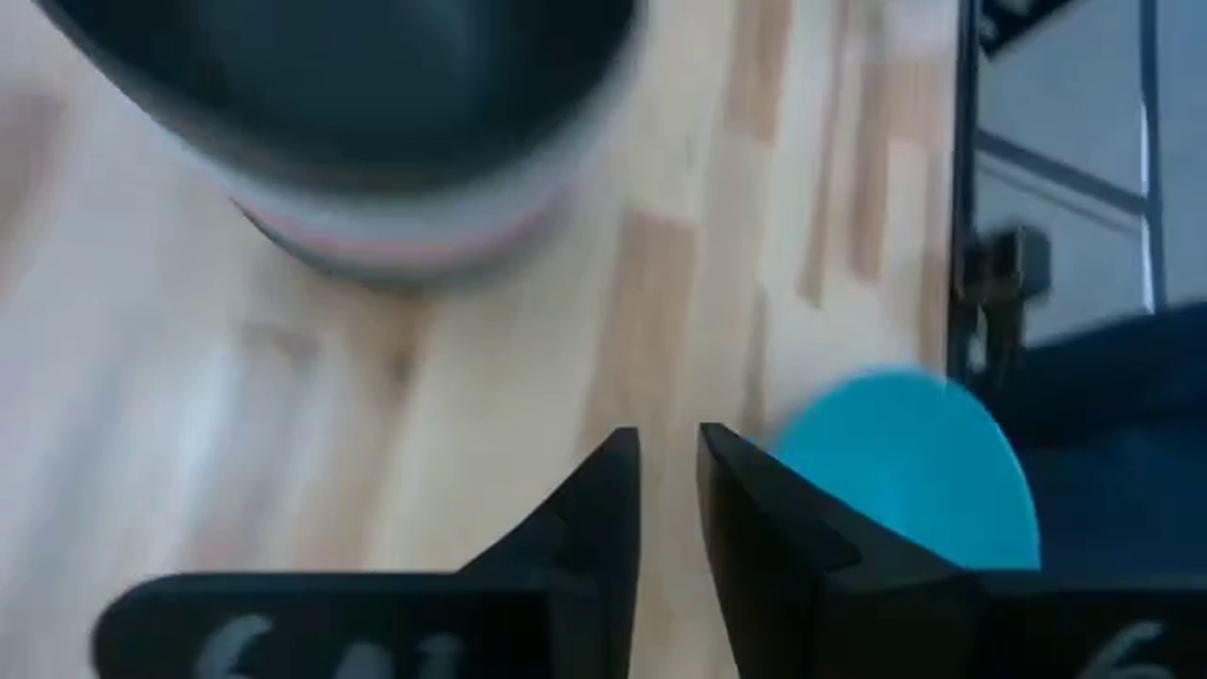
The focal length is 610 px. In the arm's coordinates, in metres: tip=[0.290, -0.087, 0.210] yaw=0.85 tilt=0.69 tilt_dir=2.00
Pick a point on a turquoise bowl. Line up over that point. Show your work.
Turquoise bowl: at (898, 444)
Where the gripper would land: (496, 494)
Gap right in the picture ~ 0.220 m
Gap up in the picture ~ 0.027 m
Picture right, in the arm's axes = (cos(yaw), sin(yaw)) = (cos(0.85), sin(0.85)) = (0.660, 0.751)
Picture up, in the arm's axes = (-sin(yaw), cos(yaw)) = (-0.751, 0.660)
Move = gap right * picture right + gap up * picture up = 0.220 * (0.660, 0.751) + 0.027 * (-0.751, 0.660) = (0.125, 0.183) m
New position = tip + move = (0.290, -0.087) + (0.125, 0.183) = (0.415, 0.096) m
Distance to move = sqrt(0.125**2 + 0.183**2) = 0.222 m
Lined up already (within 0.02 m)? 0.222 >= 0.02, so no
